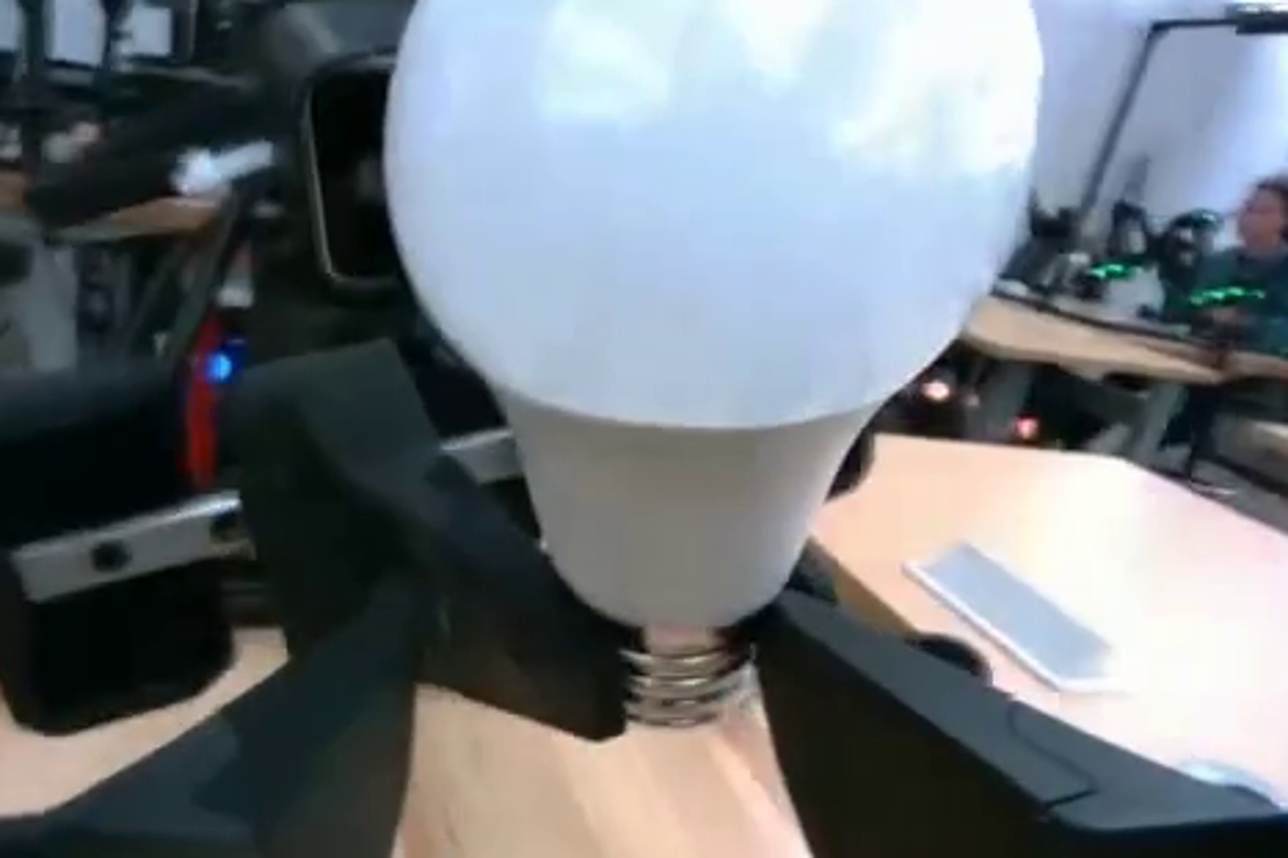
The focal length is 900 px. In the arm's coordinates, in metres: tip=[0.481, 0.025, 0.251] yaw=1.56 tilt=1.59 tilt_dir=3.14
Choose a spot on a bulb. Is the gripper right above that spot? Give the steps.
Bulb: pixel (707, 293)
Spot straight below the gripper: (611, 629)
Offset right in the picture ≈ -0.004 m
Offset up in the picture ≈ -0.025 m, after correcting for the viewing angle (in raw pixels, the point is above the landing spot)
Picture right, in the arm's axes = (cos(yaw), sin(yaw)) = (cos(1.56), sin(1.56)) = (0.011, 1.000)
Picture up, in the arm's axes = (-sin(yaw), cos(yaw)) = (-1.000, 0.011)
Move = offset right * picture right + offset up * picture up = -0.004 * (0.011, 1.000) + (-0.025) * (-1.000, 0.011) = (0.025, -0.004) m
Target = tip + move = (0.481, 0.025) + (0.025, -0.004) = (0.506, 0.021) m
Distance to move = sqrt(0.025^2 + (-0.004)^2) = 0.025 m
Lined up (within 0.02 m)? 0.025 >= 0.02, so no
